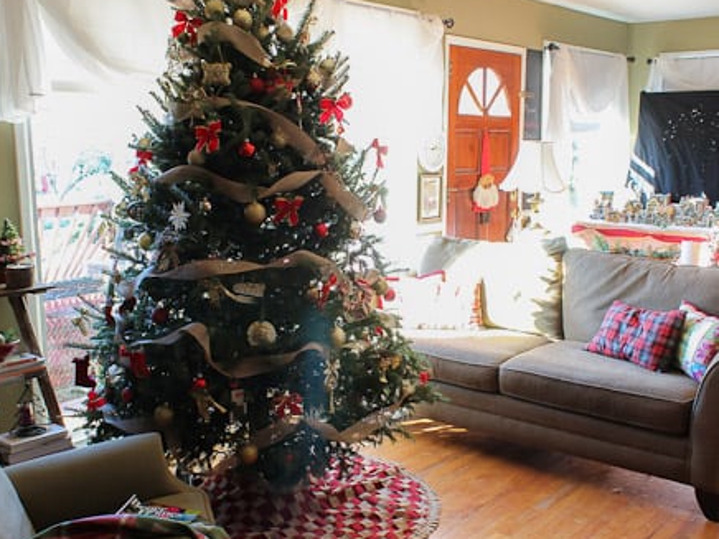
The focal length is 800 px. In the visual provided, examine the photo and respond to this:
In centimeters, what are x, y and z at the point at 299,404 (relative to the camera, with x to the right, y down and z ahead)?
(-20, 45, 268)

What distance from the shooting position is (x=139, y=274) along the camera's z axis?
8.76ft

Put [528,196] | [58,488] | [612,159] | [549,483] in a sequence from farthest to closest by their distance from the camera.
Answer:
[612,159] > [528,196] > [549,483] > [58,488]

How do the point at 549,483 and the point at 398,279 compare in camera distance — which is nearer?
the point at 549,483

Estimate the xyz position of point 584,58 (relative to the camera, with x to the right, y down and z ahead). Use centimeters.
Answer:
(185, -173, 660)

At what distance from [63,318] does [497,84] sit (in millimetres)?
3490

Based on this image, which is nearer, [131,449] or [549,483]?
[131,449]

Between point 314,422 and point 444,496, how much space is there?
73 centimetres

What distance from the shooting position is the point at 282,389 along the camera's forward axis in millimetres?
2751

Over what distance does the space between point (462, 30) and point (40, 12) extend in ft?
9.72

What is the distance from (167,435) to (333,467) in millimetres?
774

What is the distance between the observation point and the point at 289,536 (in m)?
2.80

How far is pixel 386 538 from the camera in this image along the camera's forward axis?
279cm

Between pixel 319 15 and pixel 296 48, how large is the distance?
1.65 metres

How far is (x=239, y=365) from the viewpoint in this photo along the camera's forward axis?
8.59 ft

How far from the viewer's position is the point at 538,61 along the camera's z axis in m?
6.17

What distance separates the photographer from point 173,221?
8.28 ft

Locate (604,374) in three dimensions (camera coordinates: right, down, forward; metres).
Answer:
(0.98, 0.42, 3.16)

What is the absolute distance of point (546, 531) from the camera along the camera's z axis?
2.85 meters

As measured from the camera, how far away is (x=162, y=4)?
142 inches

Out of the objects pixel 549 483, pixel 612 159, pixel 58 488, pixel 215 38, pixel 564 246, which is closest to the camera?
pixel 58 488

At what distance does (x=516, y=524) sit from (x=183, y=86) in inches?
76.2

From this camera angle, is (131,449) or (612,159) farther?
(612,159)
